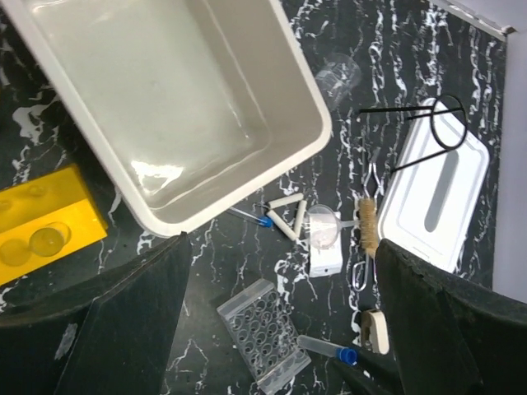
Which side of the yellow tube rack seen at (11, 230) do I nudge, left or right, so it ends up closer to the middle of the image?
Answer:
Left.
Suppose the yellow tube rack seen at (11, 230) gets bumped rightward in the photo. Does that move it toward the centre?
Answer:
Yes.
